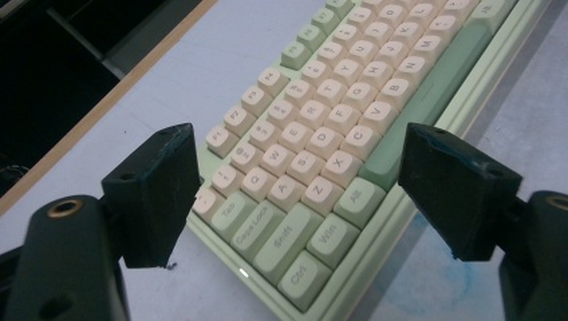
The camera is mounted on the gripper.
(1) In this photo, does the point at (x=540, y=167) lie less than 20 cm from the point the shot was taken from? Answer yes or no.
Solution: yes
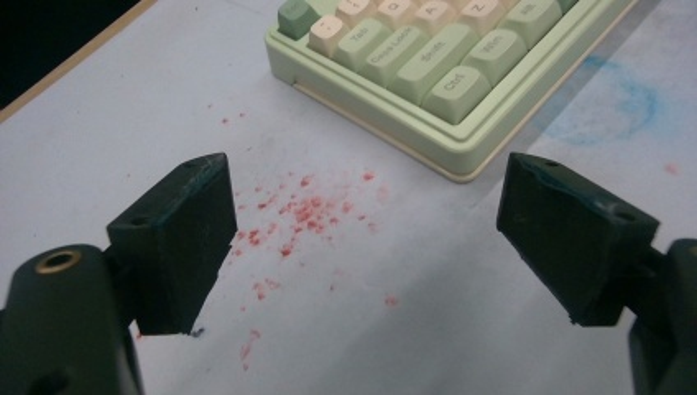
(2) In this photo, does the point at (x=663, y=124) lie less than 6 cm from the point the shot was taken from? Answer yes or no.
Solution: no
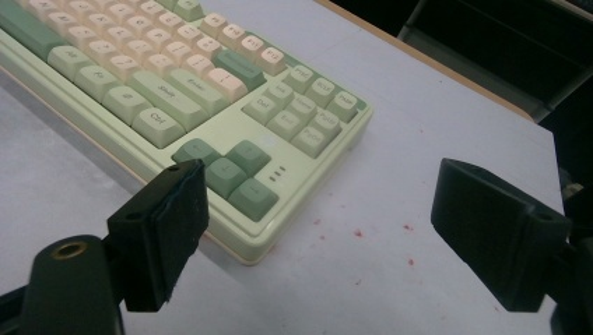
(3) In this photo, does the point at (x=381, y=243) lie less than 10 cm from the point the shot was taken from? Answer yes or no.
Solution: no
